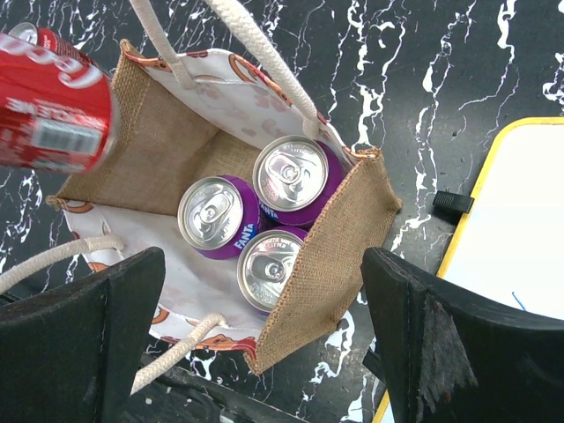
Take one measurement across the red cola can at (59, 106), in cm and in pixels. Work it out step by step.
True size ≈ 6.1 cm
Edge pixels: (59, 56), (59, 170)
Apparent size = 170 - 56 = 114 px
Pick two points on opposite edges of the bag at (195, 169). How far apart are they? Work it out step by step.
True size ≈ 25.9 cm
Edge pixels: (112, 81), (339, 320)
Apparent size = √((339 - 112)² + (320 - 81)²) = 330 px
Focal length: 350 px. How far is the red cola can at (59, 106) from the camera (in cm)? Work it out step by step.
Depth = focal length × true size / apparent size = 350 × 6.1 / 114 = 18.7 cm
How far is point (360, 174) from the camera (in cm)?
19.2
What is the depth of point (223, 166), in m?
0.38
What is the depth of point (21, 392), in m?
0.07
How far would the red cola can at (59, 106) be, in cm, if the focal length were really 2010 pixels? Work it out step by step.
Depth = focal length × true size / apparent size = 2010 × 6.1 / 114 = 107.6 cm
